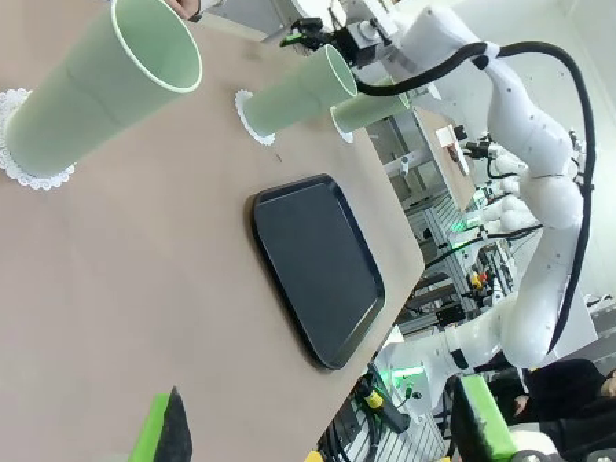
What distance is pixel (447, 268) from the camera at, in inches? 105.0in.
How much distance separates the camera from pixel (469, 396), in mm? 118mm.
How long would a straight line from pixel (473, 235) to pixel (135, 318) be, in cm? 283.3cm.
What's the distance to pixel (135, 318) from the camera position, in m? 0.415m.
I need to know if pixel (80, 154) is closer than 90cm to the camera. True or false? True.
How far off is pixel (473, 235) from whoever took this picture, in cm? 298.9cm.
